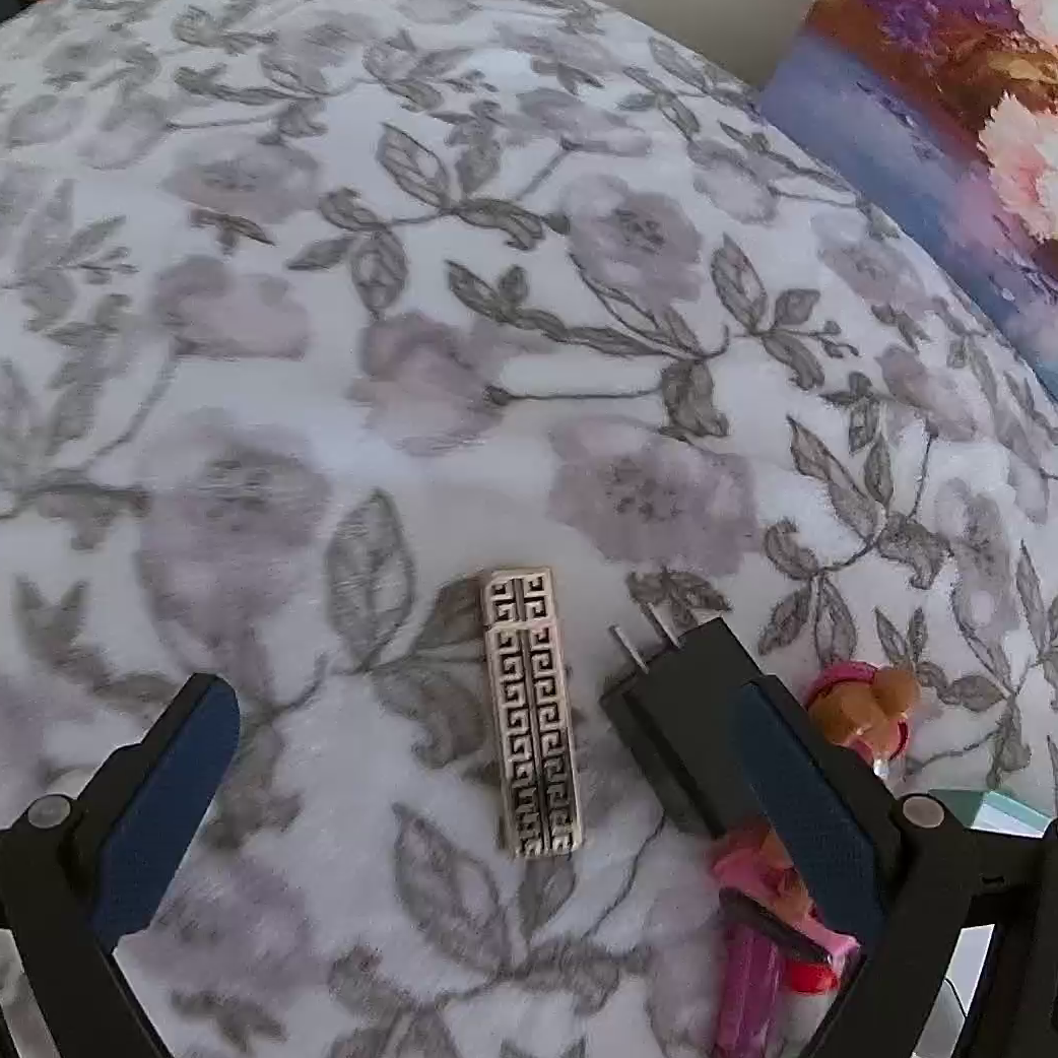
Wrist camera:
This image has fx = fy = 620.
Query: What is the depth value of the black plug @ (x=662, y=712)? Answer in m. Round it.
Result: 0.16 m
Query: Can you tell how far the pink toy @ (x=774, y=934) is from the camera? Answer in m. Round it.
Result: 0.14 m
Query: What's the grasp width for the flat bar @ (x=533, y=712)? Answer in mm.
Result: 22 mm
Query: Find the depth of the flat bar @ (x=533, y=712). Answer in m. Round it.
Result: 0.16 m
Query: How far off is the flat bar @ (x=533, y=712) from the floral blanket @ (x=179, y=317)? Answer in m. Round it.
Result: 0.18 m
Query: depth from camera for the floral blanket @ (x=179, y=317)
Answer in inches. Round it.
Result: 8 in
